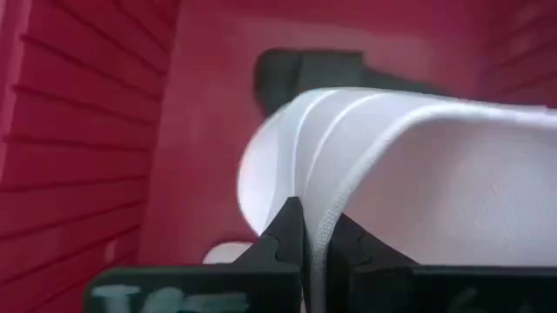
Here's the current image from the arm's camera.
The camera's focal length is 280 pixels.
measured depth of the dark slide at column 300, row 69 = 338mm.
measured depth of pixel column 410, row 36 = 384mm.
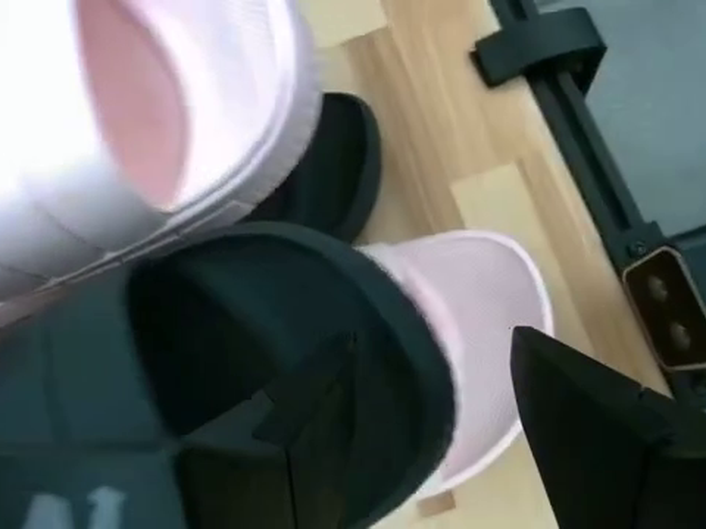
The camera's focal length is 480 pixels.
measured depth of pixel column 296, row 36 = 128mm.
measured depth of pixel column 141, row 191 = 135mm.
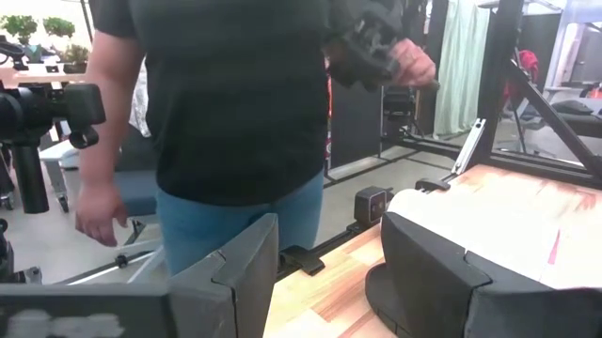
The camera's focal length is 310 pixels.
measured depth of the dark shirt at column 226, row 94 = 455mm.
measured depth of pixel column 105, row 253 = 1835mm.
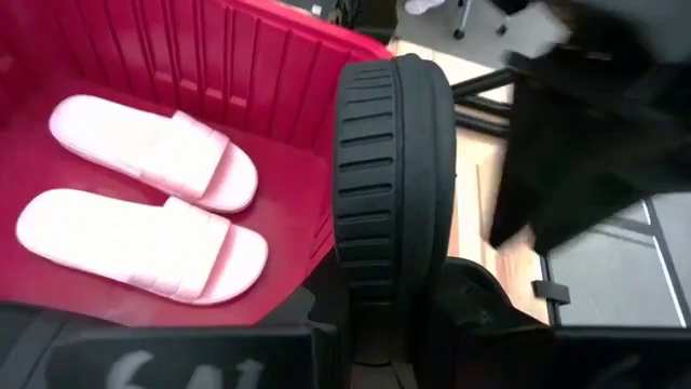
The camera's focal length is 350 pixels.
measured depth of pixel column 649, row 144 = 145mm.
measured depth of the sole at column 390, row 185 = 71mm.
